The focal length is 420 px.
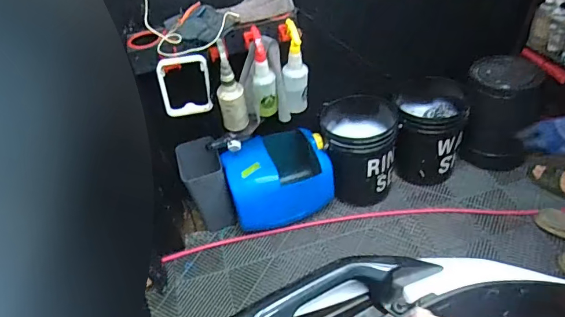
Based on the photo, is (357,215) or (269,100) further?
(357,215)

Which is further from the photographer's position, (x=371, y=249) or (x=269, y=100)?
(x=371, y=249)

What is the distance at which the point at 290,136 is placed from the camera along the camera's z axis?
1.691 m

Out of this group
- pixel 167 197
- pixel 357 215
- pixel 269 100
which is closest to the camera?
pixel 269 100

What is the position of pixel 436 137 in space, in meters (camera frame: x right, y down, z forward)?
(0.591, -0.079, 1.629)

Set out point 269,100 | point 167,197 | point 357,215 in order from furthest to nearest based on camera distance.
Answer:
point 357,215, point 167,197, point 269,100

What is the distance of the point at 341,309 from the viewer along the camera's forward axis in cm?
62.3

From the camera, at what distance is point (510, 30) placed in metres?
1.679

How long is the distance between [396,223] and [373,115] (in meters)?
0.454

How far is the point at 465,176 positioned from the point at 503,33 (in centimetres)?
59.0

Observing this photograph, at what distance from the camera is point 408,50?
1.707 meters

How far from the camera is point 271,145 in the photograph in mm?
1697

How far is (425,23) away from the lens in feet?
5.487

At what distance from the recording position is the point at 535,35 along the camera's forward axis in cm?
165.8

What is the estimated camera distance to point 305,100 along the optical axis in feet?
4.685

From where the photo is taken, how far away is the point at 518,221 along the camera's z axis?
1604 millimetres

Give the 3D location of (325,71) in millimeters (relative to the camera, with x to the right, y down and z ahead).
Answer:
(167, -341, 1658)

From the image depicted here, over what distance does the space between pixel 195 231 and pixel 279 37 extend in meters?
0.839

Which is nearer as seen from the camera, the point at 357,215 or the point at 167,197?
the point at 167,197

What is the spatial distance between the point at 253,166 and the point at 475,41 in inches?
40.51

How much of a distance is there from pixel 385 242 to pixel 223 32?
963mm

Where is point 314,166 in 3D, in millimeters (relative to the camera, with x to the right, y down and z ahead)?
(121, 32, 1598)

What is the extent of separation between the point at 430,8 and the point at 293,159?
0.796 m
